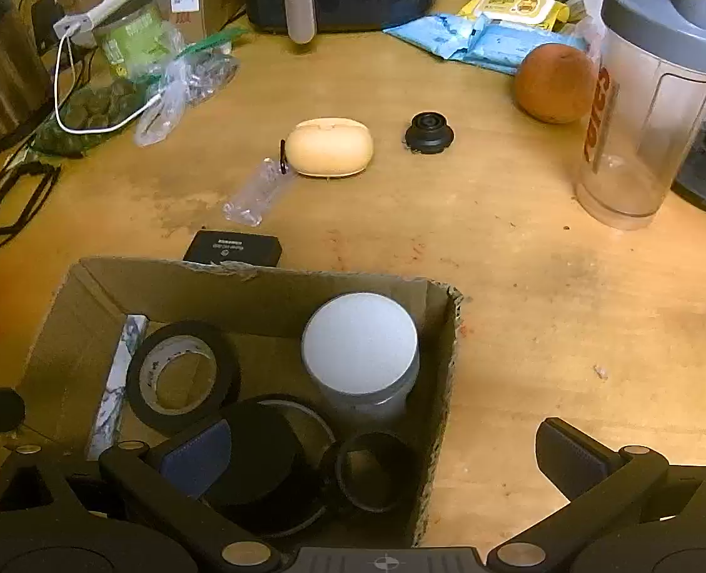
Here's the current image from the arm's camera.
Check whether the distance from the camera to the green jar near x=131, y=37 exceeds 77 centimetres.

no

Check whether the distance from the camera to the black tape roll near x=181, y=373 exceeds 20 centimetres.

yes

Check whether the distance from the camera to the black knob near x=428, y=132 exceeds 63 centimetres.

no

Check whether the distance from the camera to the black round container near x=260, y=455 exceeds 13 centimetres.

yes

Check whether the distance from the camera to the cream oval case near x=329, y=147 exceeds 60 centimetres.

no

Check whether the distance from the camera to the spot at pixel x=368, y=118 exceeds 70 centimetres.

no

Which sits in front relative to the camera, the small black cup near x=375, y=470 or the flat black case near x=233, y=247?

small black cup

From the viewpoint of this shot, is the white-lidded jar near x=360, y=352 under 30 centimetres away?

yes

